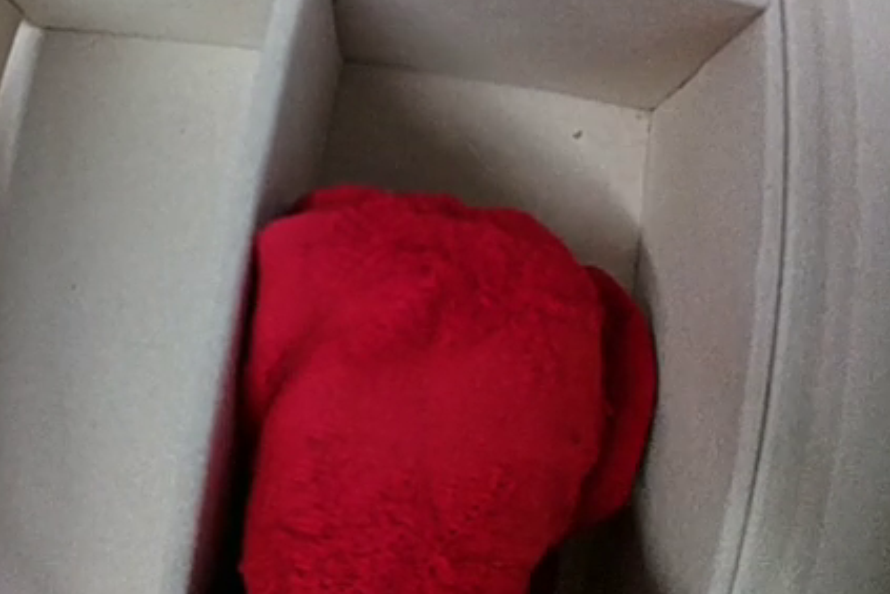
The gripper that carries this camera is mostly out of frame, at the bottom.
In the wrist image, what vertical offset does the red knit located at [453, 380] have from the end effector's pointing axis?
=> Up: 0.041 metres
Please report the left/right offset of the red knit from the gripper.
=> Right: 0.007 metres
